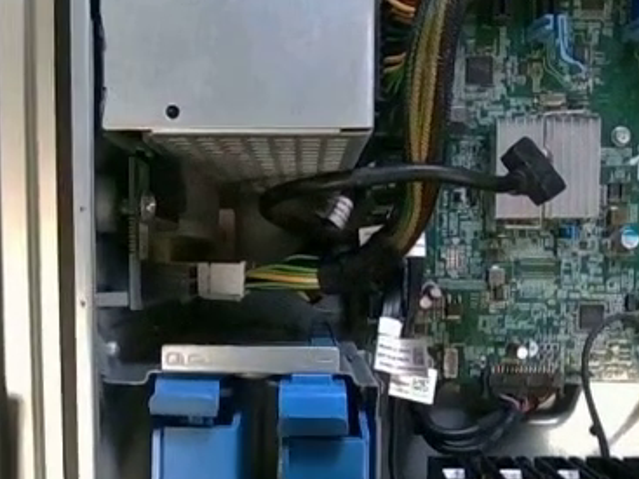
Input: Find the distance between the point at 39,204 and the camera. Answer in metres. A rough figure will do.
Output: Roughly 0.32 metres from the viewpoint.
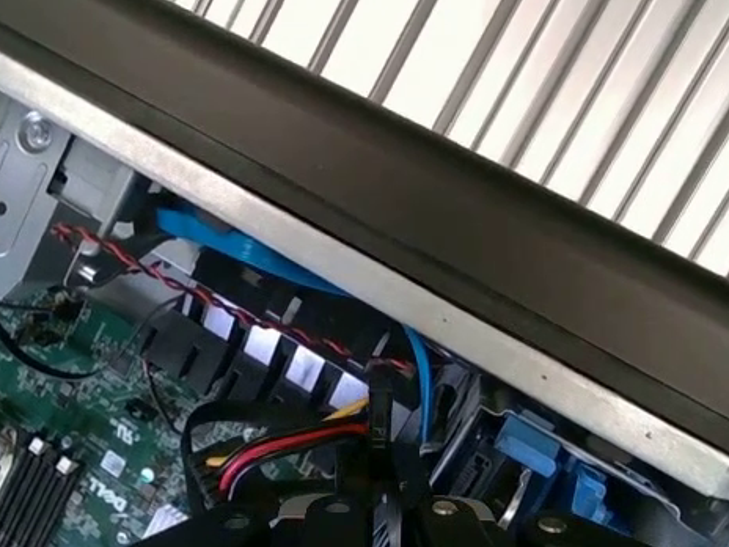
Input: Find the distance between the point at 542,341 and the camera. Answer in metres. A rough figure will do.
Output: Roughly 0.16 metres from the viewpoint.
